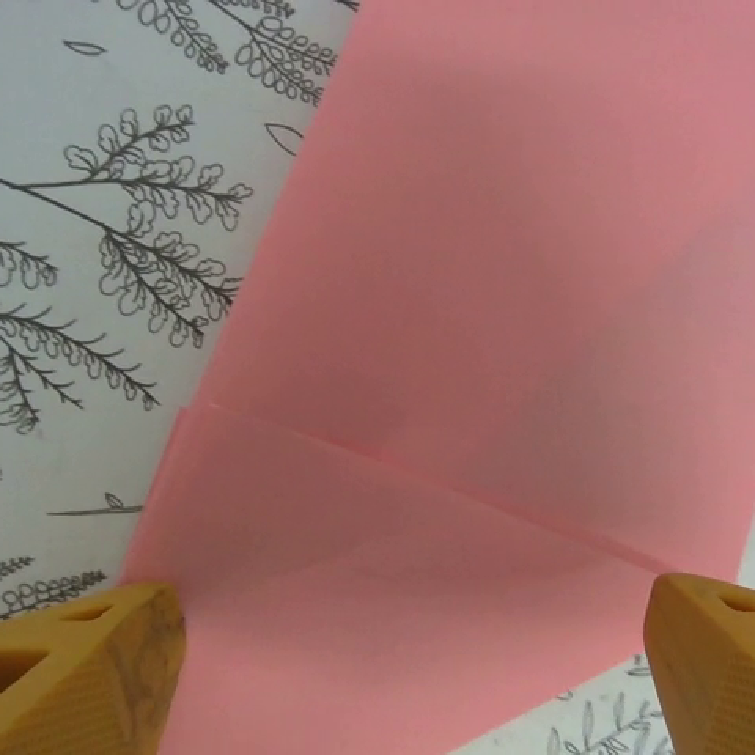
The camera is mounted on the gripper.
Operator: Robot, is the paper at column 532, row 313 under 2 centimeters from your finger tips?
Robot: nope
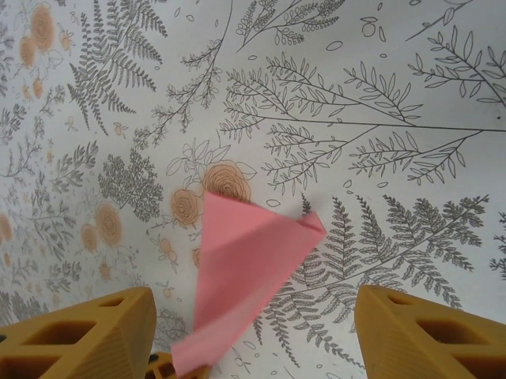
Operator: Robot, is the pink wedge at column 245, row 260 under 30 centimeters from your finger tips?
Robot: yep
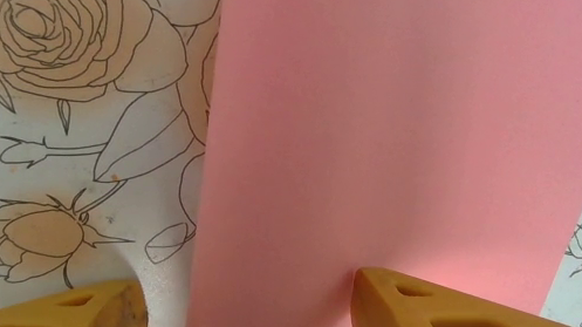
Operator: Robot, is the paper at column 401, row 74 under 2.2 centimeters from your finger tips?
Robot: nope
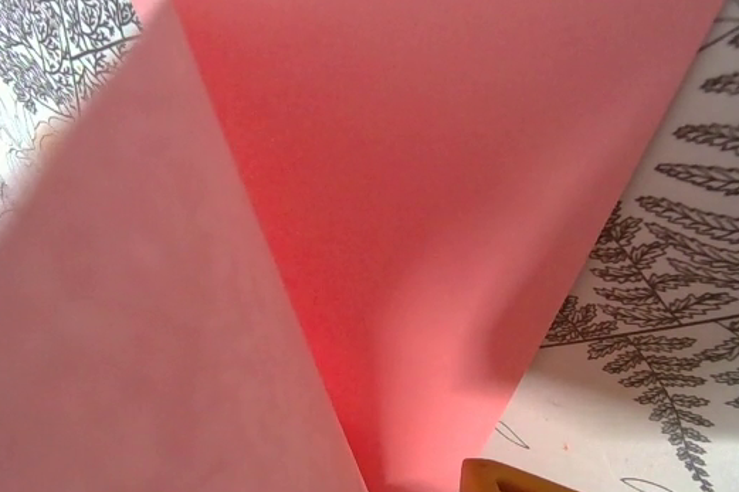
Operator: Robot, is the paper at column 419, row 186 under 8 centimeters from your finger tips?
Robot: yep
